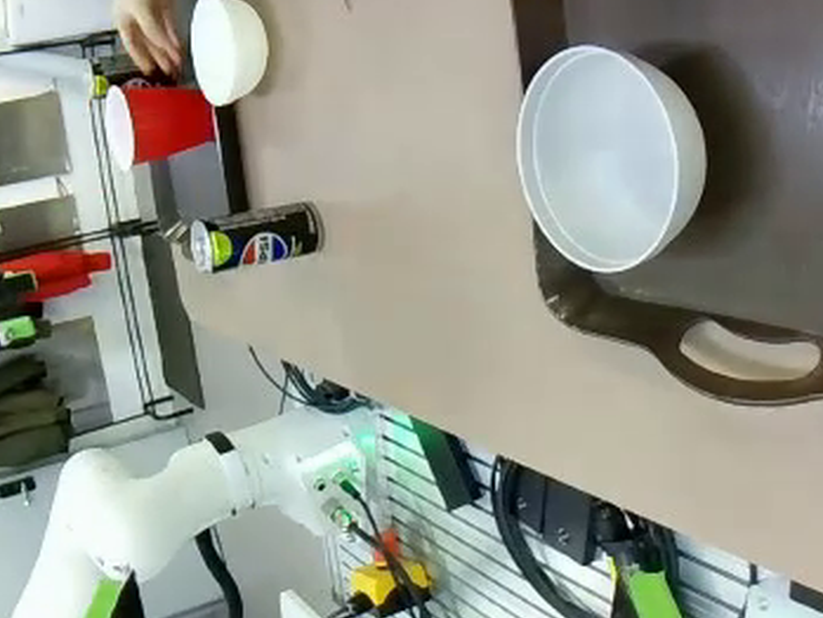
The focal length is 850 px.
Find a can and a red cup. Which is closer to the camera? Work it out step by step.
Can: pixel (270, 234), depth ≈ 78.0 cm
Red cup: pixel (154, 126), depth ≈ 90.5 cm
Depths: 78.0 < 90.5
Answer: can
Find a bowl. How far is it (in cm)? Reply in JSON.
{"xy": [609, 133], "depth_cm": 44.8}
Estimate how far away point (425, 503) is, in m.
1.058
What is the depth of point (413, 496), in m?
1.077
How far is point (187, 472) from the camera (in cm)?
107.5
